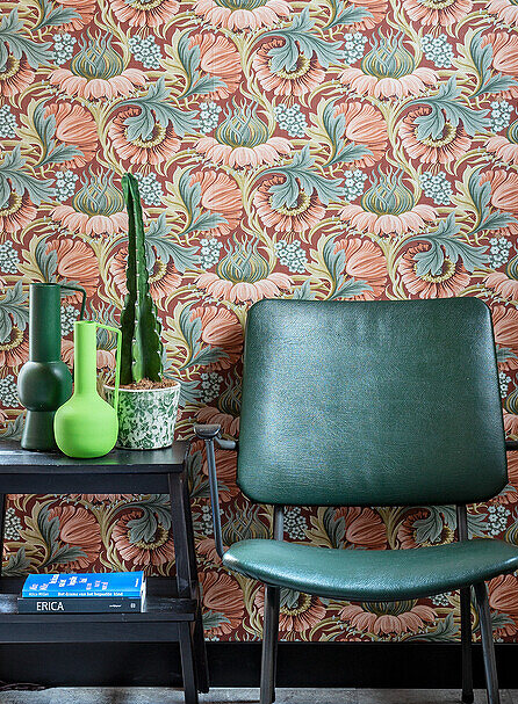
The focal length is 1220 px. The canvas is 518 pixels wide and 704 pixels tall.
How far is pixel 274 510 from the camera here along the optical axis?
9.99 feet

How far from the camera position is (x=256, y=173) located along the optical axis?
10.1 ft

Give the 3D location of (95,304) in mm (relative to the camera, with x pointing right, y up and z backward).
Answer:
(-418, 122, -3127)

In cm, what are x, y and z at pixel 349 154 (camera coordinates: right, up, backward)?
(23, 50, -305)

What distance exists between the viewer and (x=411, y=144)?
120 inches

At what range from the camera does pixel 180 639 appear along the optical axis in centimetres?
279

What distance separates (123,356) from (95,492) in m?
0.35

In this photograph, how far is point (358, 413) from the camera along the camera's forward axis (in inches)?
118

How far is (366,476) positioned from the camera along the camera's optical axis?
9.75 ft

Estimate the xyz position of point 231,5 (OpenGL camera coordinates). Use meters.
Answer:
(-0.07, 0.86, -3.01)

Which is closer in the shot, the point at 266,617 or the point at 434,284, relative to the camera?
the point at 266,617

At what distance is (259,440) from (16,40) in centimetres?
117

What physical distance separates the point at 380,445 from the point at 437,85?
0.91 m

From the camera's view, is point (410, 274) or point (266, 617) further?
point (410, 274)

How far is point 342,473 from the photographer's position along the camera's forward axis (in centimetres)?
298

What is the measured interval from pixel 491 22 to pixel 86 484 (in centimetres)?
149

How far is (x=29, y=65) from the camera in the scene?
9.97 feet

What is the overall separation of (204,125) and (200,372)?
63cm

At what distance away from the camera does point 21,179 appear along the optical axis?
308 cm

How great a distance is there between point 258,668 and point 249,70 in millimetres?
1525
